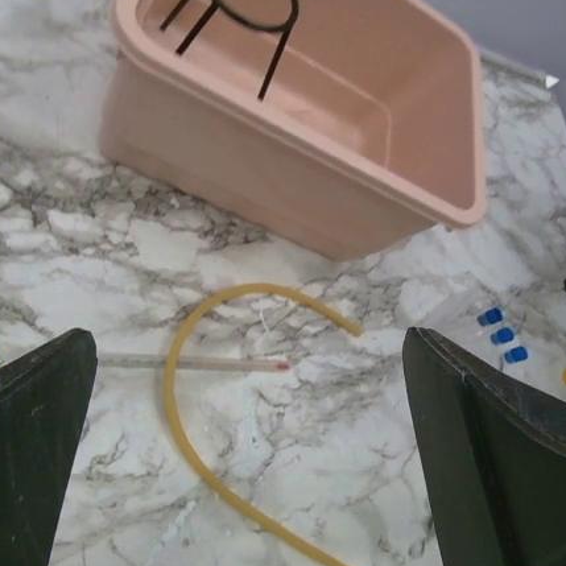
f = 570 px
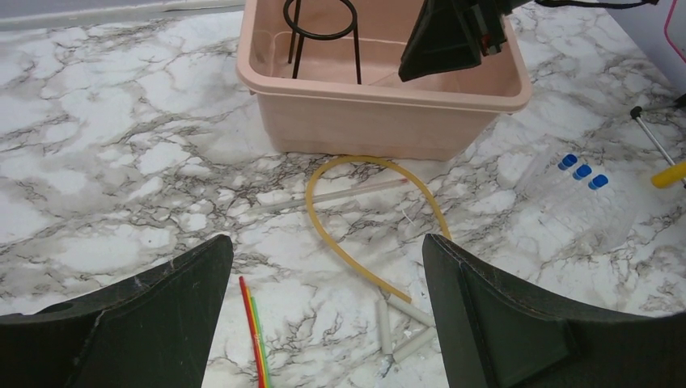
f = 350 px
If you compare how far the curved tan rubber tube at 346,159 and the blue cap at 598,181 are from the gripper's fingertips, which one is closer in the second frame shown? The curved tan rubber tube
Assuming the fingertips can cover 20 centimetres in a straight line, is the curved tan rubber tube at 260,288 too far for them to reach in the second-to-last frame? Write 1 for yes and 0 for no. 1
